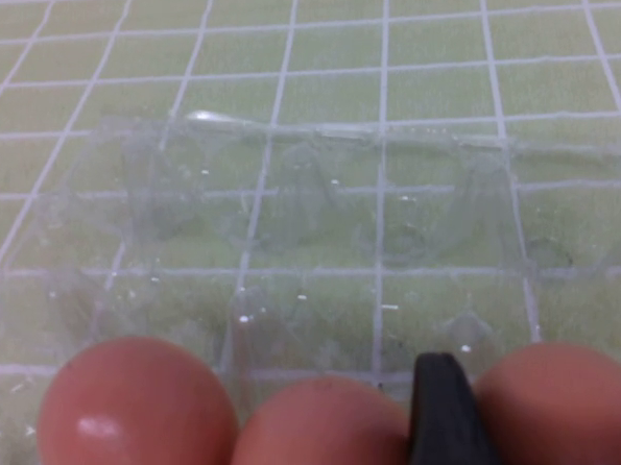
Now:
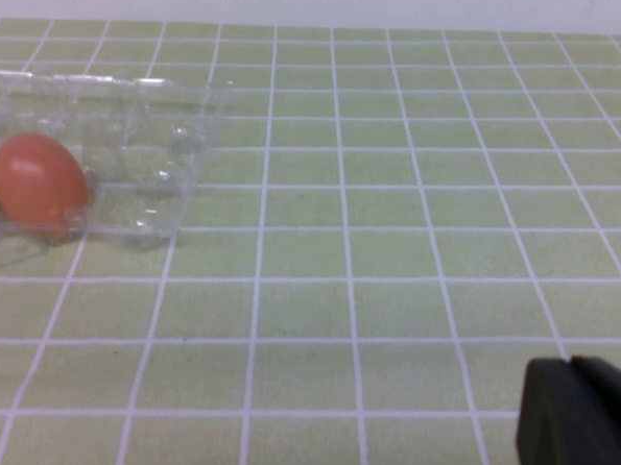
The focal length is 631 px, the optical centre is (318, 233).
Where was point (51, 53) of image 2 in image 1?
[318, 82]
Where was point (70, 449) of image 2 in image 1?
out of view
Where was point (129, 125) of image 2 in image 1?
[517, 240]
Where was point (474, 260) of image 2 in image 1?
out of view
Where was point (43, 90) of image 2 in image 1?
[330, 160]
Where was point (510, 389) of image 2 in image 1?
out of view
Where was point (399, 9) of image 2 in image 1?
out of view
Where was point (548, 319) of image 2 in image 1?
out of view
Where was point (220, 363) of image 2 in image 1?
out of view
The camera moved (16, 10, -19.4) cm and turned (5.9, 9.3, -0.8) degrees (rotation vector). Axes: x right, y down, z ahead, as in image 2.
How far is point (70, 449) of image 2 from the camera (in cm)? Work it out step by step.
In image 1: out of view, so can't triangulate
Depth ~ 25.5 cm
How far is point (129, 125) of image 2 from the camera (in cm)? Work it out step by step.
In image 1: (517, 240)
Lens distortion: small
Without the rotation = (517, 240) rotated by (-5.9, -9.3, 0.8) degrees = (409, 306)
Parallax in x = 409 - 129 = 280 px
Pixels from centre = 409 - 318 = 91 px
Depth = (focal length * move right - pixels from centre * move ahead) / parallax = (631 * 16 - 91 * (-19.4)) / 280 = (10096 - (-1765.4)) / 280 = 11861.4 / 280 = 42.4 cm
